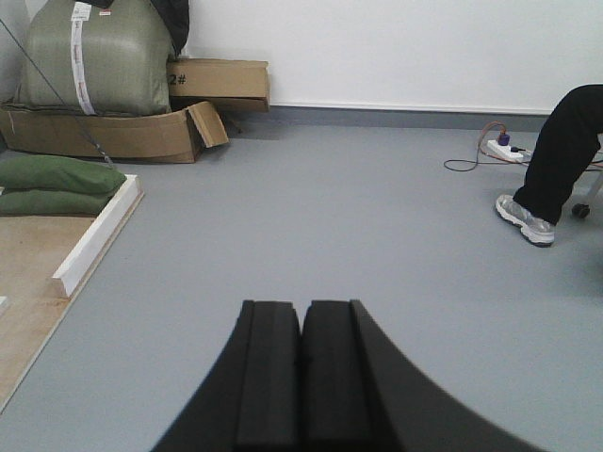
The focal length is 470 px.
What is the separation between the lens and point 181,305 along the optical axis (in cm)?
142.5

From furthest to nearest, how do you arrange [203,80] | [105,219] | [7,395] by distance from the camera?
[203,80] → [105,219] → [7,395]

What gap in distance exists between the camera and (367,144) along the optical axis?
251.3 centimetres

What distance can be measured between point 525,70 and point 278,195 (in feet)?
5.05

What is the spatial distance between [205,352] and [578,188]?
182.0 centimetres

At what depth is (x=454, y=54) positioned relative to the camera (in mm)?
2475

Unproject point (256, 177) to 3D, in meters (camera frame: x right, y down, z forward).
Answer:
(-0.207, -0.151, 2.161)

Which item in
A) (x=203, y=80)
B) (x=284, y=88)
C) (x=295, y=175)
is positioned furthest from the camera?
(x=284, y=88)

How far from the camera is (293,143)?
8.224 feet

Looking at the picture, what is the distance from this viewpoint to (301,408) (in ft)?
0.31

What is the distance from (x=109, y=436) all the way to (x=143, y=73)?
1.52 metres

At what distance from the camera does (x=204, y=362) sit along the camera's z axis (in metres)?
1.24

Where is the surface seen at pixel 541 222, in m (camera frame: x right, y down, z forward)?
(0.890, 0.047, 1.743)

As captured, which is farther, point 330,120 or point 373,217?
point 330,120

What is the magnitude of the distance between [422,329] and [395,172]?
3.329 ft

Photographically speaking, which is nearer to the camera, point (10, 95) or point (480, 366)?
point (480, 366)

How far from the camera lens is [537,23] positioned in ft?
7.75

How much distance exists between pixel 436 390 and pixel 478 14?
2.63 metres

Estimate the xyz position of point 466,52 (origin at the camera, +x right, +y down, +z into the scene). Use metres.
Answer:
(0.868, -0.830, 2.465)

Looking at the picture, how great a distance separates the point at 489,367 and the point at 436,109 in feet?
5.69

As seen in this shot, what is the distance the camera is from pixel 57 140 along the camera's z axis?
2.20 meters

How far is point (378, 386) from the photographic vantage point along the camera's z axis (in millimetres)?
91

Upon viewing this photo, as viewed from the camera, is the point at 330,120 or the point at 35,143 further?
the point at 330,120
